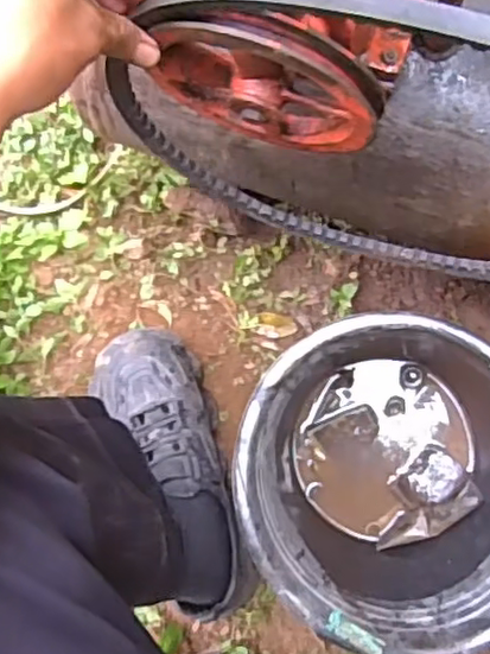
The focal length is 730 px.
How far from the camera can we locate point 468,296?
2.592 feet

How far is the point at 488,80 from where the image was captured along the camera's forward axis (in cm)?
51.9

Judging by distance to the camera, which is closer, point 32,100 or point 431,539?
point 32,100

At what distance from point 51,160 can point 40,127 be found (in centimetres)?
3.8

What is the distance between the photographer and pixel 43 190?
2.674ft

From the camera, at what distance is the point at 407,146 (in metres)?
0.551

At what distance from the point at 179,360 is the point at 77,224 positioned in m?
0.177

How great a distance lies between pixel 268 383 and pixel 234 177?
0.178 metres

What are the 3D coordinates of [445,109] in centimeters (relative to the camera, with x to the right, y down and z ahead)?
(15.0, -16.2, 52.6)

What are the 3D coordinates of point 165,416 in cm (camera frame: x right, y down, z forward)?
(-7.7, 8.7, 74.0)

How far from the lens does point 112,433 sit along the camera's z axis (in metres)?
0.628

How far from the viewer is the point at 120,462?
0.605 metres

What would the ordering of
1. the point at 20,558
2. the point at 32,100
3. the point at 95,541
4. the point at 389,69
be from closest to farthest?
the point at 32,100, the point at 20,558, the point at 95,541, the point at 389,69

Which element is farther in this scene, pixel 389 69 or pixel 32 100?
pixel 389 69

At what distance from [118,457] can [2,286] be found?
28.7 cm

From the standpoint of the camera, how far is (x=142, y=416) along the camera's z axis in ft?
2.438

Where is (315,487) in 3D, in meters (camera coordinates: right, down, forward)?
(0.074, 0.166, 0.764)

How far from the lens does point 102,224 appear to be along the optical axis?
81.7cm

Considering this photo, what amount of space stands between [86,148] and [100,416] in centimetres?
32.4

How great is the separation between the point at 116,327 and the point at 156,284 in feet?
0.208

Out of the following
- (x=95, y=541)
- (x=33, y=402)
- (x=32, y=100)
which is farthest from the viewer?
(x=33, y=402)

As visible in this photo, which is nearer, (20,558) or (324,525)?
(20,558)

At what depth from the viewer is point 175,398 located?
0.745 m
